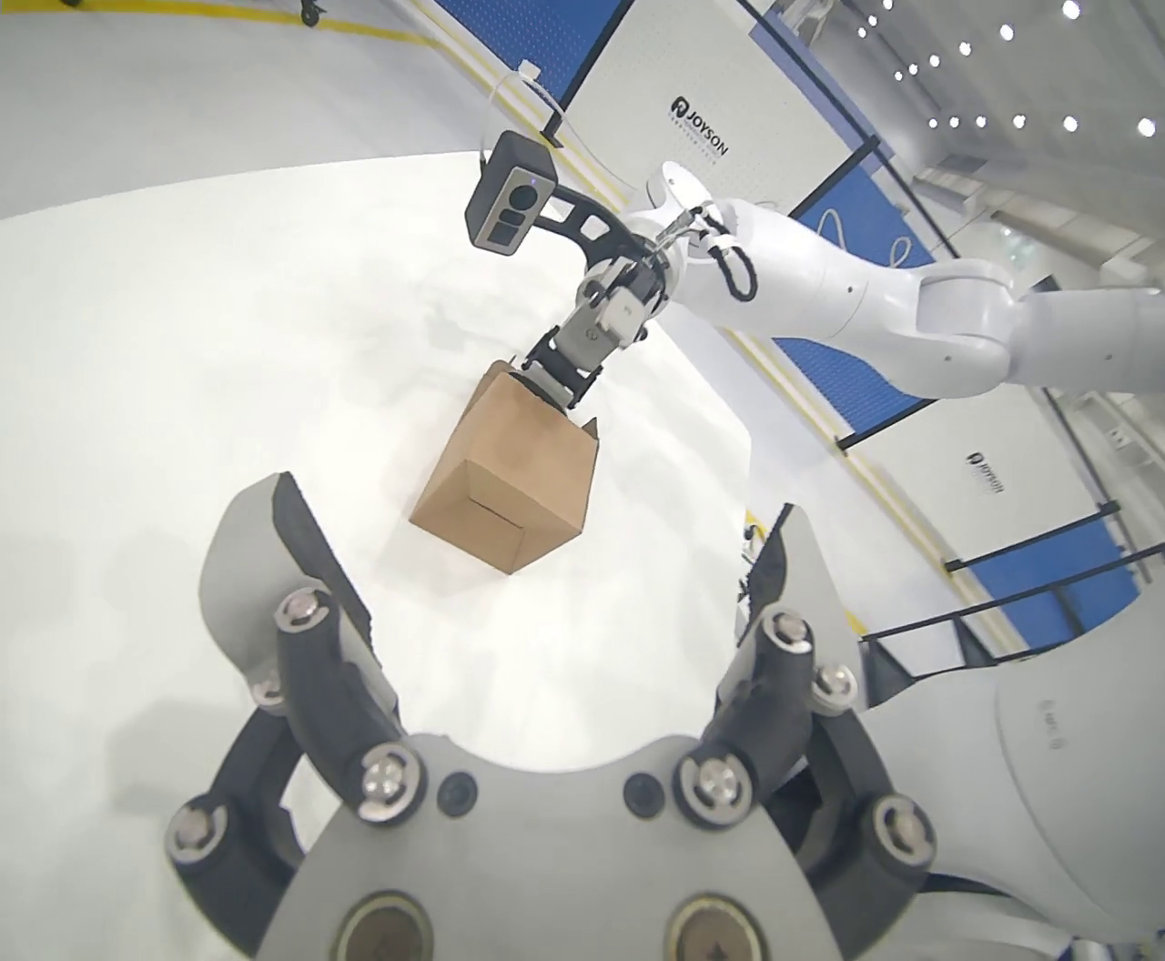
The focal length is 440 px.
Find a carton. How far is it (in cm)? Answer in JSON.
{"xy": [511, 472], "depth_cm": 24.1}
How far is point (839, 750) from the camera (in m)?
0.07
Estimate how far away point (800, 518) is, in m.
0.11
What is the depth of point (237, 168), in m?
1.10
